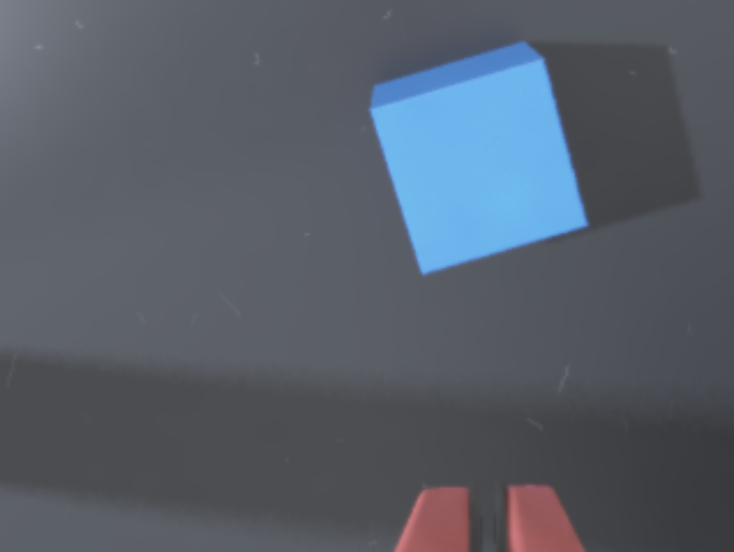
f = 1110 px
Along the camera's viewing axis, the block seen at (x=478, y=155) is 32.6 centimeters out.
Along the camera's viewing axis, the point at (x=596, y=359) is 40.0 centimeters out.
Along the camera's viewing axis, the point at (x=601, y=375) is 40.2 centimeters out.
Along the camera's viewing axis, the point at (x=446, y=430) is 40.9 centimeters out.
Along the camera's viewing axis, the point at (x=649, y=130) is 37.4 centimeters out.
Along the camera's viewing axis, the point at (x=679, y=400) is 40.4 centimeters out.
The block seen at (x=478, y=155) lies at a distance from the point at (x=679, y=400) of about 14.0 centimeters.
